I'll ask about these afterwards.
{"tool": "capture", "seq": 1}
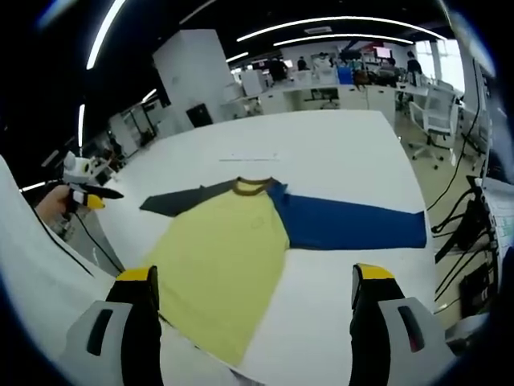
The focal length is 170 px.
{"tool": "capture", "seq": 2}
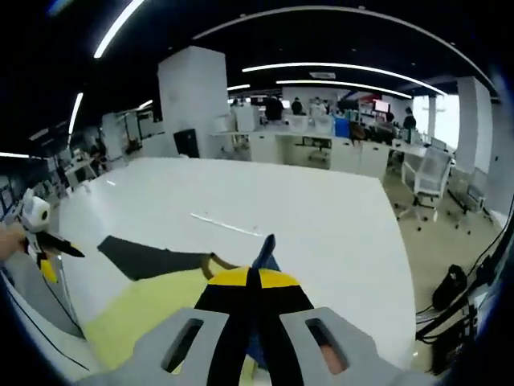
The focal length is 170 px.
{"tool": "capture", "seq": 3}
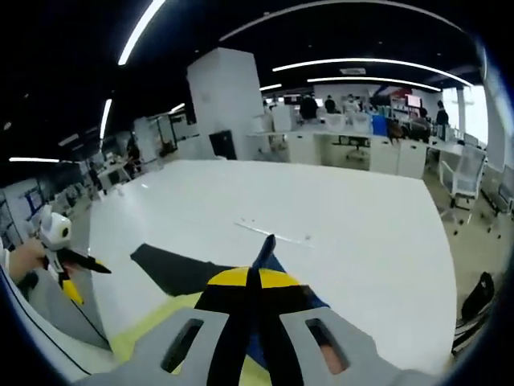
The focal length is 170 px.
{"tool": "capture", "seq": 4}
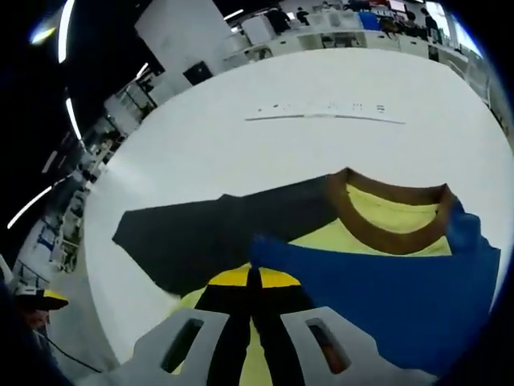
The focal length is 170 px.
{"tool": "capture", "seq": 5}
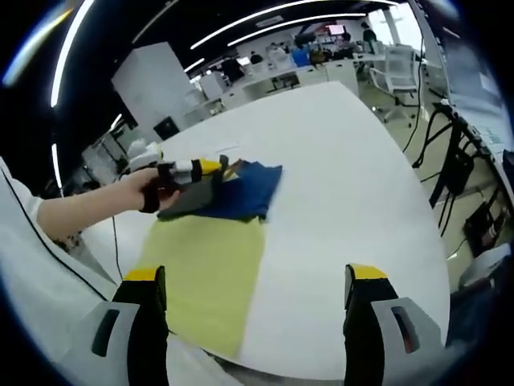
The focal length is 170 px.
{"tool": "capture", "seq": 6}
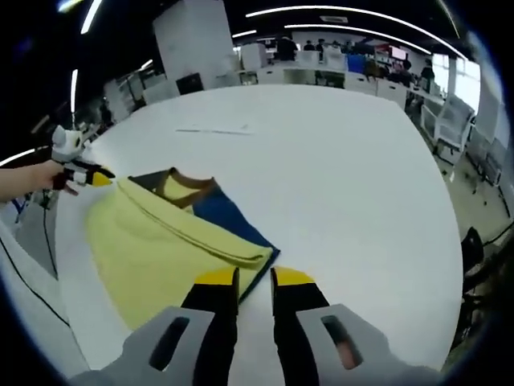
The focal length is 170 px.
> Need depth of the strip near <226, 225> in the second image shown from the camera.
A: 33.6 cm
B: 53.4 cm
B: 53.4 cm
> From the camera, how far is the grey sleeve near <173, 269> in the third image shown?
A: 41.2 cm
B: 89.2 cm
A: 41.2 cm
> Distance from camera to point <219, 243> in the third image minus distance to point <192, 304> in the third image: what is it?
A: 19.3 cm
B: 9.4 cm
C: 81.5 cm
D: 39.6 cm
A: 19.3 cm
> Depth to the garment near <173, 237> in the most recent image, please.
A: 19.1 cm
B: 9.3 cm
A: 19.1 cm
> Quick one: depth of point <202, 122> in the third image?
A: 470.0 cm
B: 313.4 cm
B: 313.4 cm
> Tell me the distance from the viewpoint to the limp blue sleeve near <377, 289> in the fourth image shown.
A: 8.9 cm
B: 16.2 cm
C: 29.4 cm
A: 8.9 cm
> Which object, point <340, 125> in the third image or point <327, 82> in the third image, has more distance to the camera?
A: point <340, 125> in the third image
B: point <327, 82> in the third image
B: point <327, 82> in the third image
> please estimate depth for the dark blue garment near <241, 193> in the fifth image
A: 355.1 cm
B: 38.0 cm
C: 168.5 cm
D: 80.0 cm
B: 38.0 cm
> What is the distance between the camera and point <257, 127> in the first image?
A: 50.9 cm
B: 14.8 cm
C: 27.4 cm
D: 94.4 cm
D: 94.4 cm
